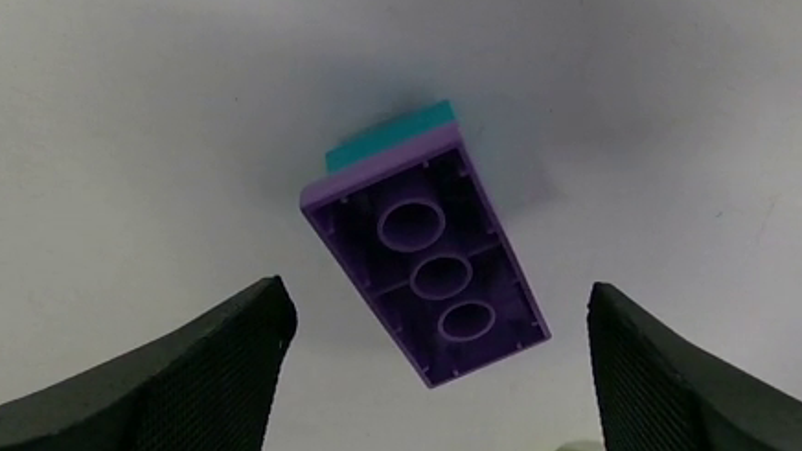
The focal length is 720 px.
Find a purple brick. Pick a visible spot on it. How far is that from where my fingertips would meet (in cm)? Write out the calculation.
Where the fingertips would meet: at (434, 291), depth ≈ 14.9 cm
Purple brick: at (429, 253), depth ≈ 14.9 cm
Forward = object depth - fingertip depth = 14.9 - 14.9 = 0.0 cm
Right of the fingertips ≈ -0.1 cm
Down from the fingertips ≈ -0.8 cm
Total distance = √(forward² + right² + down²) = √(0.0² + (-0.1)² + (-0.8)²) = 0.8 cm
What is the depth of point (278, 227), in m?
0.181
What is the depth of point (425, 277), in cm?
15.6
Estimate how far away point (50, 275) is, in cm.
17.4
